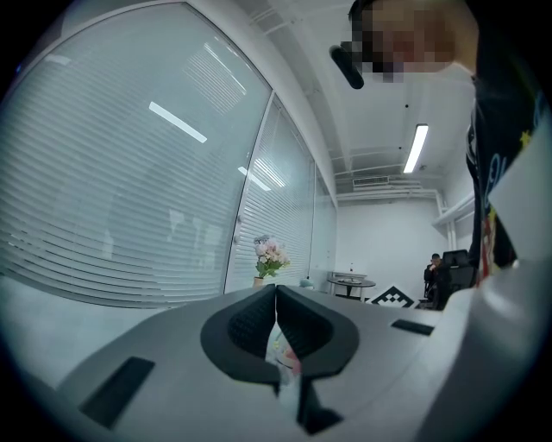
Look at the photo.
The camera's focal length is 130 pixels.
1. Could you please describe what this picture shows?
A fisheye view past a black gripper shows a bright room with glass partitions and blinds, a bunch of pink and white flowers, a person close by at the upper right with a blurred face, and another person in the background.
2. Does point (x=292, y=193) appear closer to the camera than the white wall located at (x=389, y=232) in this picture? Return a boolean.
true
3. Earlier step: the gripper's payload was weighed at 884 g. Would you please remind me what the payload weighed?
It weighed 884 g.
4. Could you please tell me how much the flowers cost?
Sorry, the photo can't show their price.
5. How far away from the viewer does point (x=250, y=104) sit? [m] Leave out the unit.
0.7
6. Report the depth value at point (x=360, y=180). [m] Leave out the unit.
3.0
